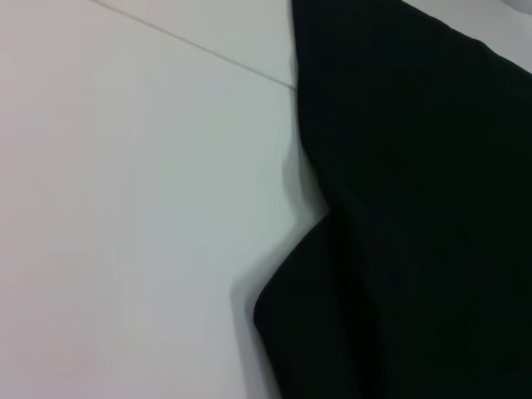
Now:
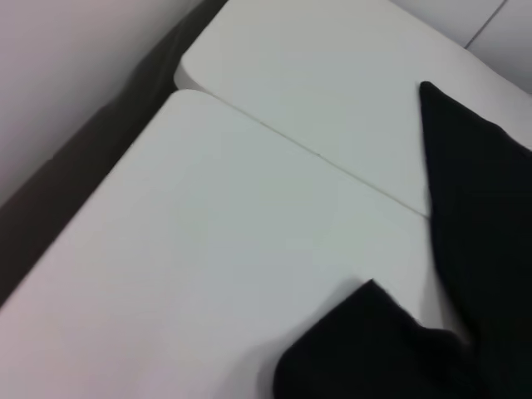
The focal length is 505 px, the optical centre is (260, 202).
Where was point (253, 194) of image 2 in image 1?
[58, 76]
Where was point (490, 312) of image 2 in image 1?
[360, 179]
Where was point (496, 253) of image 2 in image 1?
[370, 116]
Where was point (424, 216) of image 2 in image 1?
[288, 86]
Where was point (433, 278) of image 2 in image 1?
[297, 152]
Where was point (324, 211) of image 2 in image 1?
[161, 90]
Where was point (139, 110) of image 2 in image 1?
out of view
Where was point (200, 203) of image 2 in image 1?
out of view
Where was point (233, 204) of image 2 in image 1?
[28, 92]
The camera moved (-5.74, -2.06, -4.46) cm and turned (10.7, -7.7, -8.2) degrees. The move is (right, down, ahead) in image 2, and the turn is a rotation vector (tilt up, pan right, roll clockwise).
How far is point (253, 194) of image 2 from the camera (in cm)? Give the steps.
Same point in image 1: (58, 76)
Lens distortion: small
Without the rotation = (58, 76) rotated by (-10.7, 7.7, 8.2) degrees = (150, 155)
Parallax in x = 150 - 253 = -103 px
Pixels from centre = 150 - 260 = -110 px
Depth = (focal length * move right - pixels from centre * move ahead) / parallax = (505 * (-5.74) - (-110) * (-4.46)) / (-103) = (-2898.7 - 490.6) / (-103) = -3389.3 / (-103) = 32.9 cm
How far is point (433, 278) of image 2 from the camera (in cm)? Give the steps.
Same point in image 1: (297, 152)
Lens distortion: small
Without the rotation = (297, 152) rotated by (-10.7, 7.7, 8.2) degrees = (366, 257)
Parallax in x = 366 - 433 = -67 px
Pixels from centre = 366 - 260 = 106 px
Depth = (focal length * move right - pixels from centre * move ahead) / parallax = (505 * (-5.74) - 106 * (-4.46)) / (-67) = (-2898.7 - (-472.76)) / (-67) = -2425.94 / (-67) = 36.2 cm
